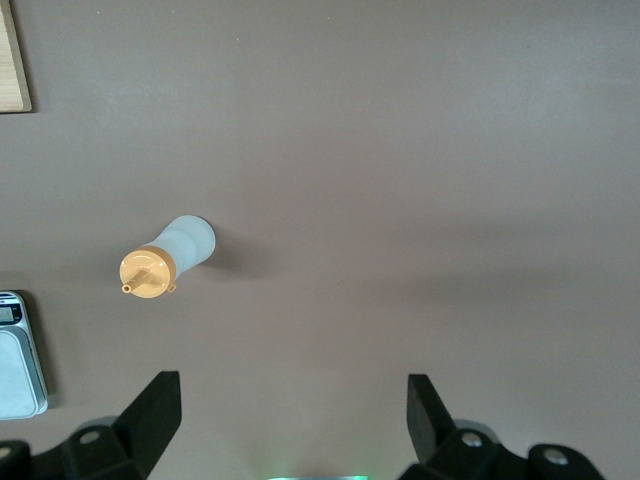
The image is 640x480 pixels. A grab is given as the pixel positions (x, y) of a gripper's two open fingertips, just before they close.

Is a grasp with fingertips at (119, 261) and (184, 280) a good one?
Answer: Yes

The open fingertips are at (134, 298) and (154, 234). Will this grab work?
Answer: Yes

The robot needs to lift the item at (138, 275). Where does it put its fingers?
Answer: [[132, 239], [179, 294]]

